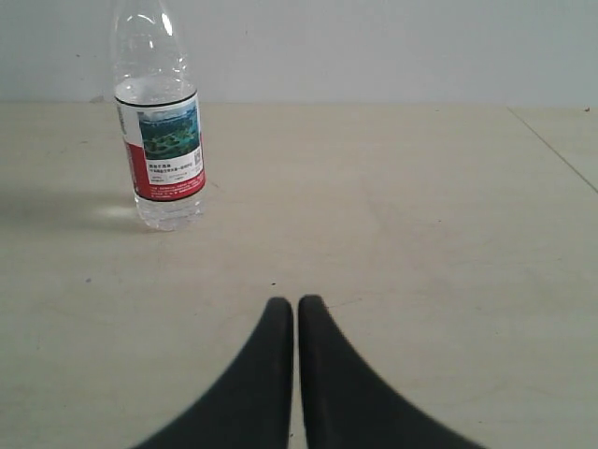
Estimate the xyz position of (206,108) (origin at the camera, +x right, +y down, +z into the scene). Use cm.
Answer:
(-12.6, -13.6, 64.1)

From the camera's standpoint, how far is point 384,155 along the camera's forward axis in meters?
0.56

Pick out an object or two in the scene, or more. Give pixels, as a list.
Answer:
- water bottle [161, 131]

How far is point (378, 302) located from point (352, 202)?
0.14m

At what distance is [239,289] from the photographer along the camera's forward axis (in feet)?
1.18

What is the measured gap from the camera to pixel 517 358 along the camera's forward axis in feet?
1.06

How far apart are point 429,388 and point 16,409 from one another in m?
0.25

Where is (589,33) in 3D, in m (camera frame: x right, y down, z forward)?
(0.392, -0.232, 0.625)

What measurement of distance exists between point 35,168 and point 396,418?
20.10 inches

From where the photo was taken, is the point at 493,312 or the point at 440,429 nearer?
the point at 440,429

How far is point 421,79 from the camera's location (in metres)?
0.66

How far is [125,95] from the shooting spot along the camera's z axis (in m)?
0.32

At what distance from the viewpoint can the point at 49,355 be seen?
0.30m

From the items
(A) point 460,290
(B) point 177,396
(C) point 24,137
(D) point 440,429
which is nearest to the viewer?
(D) point 440,429

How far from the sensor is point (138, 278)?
36.4 centimetres

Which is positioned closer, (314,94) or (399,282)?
(399,282)

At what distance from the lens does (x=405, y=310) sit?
353 millimetres

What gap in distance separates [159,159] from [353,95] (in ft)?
1.31
